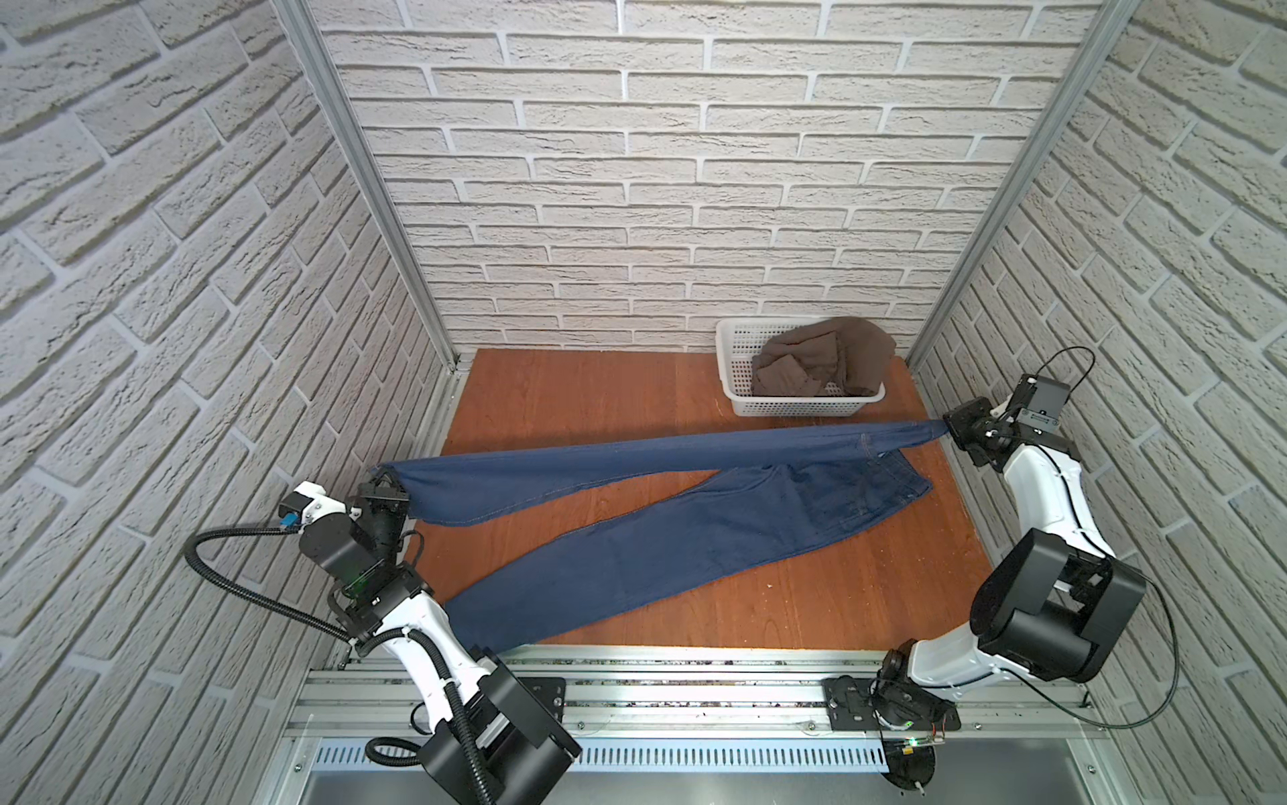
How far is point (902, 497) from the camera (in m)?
0.981
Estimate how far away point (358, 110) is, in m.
0.831
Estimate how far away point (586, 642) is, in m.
0.814
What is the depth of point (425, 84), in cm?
80.5
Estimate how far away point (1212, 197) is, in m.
0.594
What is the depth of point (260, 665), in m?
0.675
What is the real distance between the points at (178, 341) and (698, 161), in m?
0.808
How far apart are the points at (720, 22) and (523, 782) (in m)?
0.993
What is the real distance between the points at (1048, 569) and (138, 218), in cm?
96.5
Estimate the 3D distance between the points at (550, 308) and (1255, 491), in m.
1.176
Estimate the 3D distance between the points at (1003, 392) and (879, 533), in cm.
37.5
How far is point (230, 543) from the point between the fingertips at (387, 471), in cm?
19.8
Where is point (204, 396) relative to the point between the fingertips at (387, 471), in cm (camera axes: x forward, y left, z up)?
-17.6, 11.9, 11.2
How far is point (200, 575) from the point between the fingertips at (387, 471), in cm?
26.2
